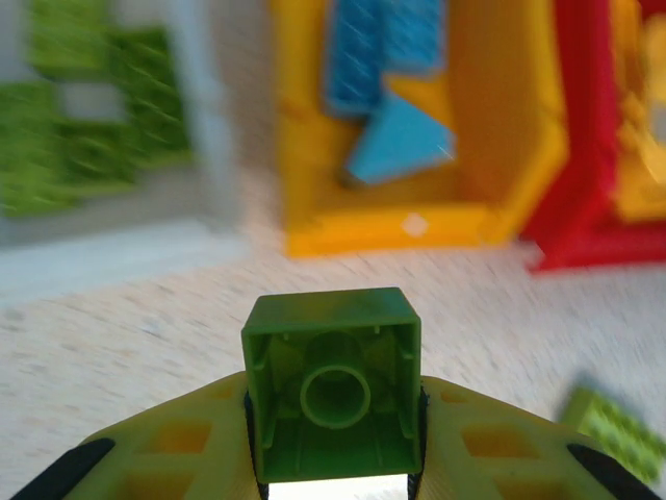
<question>What 3D move in camera directions (left/right, up/down, forward/back) takes the yellow bin at (497, 98) to the position of the green lego at (334, 356)? [cm]</question>
<answer>left 8.1, then down 9.6, then back 11.7</answer>
<question>Horizontal direction for moving the small green brick at (142, 67) to the yellow bin at (497, 98)? (left/right)</question>
<answer>right</answer>
<question>Compared with 1 cm, is the green lego at (334, 356) wider? True or false?</question>
<answer>true</answer>
